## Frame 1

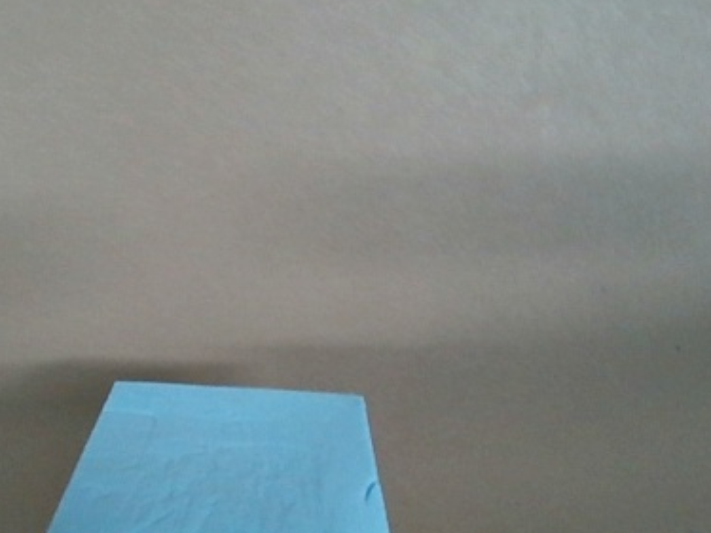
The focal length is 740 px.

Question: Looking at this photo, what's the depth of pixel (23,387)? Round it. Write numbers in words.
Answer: twenty-one centimetres

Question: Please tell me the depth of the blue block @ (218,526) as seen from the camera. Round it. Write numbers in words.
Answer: thirteen centimetres

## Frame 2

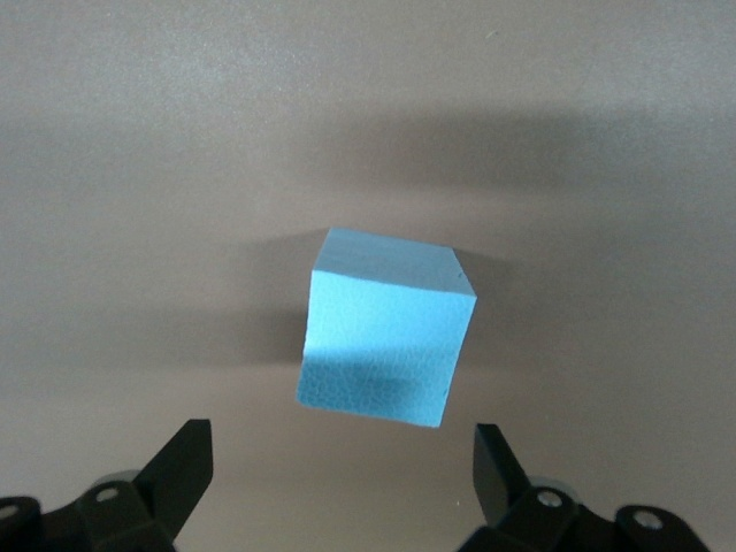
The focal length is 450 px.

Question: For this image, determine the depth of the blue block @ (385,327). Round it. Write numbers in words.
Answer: fifteen centimetres

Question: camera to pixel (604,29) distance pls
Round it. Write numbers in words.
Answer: nineteen centimetres

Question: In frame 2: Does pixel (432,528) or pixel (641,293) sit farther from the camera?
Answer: pixel (432,528)

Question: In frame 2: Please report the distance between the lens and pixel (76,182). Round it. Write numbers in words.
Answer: twenty-one centimetres

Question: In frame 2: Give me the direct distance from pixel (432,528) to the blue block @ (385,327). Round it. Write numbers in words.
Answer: nineteen centimetres

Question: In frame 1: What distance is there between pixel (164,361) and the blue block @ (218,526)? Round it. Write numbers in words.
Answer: ten centimetres

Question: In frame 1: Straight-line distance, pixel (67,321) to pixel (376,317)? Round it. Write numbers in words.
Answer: ten centimetres

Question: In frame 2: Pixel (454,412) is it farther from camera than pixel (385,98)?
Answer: yep

